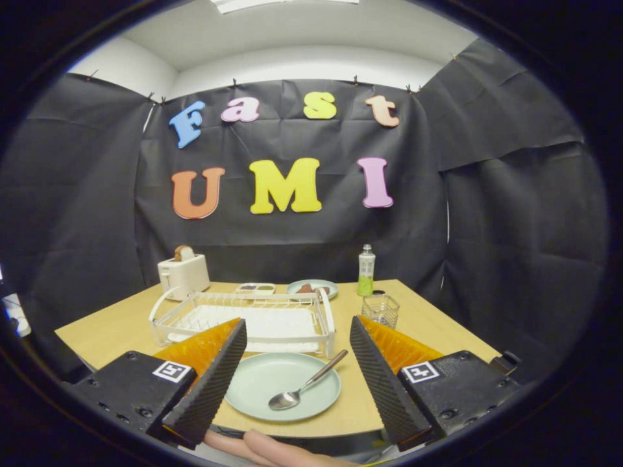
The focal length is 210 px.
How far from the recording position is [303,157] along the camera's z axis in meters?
0.969

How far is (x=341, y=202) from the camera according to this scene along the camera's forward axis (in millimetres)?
977

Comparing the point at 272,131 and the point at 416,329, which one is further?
the point at 272,131

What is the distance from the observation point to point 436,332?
1.265 ft

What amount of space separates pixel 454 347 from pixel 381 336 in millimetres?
385

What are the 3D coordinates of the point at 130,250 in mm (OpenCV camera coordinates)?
(-925, 94, 766)

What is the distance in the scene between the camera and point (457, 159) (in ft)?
2.571

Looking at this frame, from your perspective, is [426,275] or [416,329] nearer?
[416,329]

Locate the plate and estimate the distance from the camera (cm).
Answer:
(267, 392), 22.8 cm

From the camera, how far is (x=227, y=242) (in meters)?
0.944

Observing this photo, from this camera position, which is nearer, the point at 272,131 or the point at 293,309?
the point at 293,309

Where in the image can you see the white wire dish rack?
(275, 323)

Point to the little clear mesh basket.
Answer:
[380, 310]

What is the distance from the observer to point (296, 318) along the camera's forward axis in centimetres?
51.4

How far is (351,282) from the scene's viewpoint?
3.211 feet

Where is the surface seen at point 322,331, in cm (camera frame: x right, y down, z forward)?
(2.7, 25.4, 42.4)

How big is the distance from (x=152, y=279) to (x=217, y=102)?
1.213 metres

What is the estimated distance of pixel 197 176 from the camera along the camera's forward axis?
2.982ft

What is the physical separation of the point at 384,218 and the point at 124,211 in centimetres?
132.4

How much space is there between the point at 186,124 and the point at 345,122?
888 millimetres

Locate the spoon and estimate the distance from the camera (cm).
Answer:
(305, 384), 24.7 cm
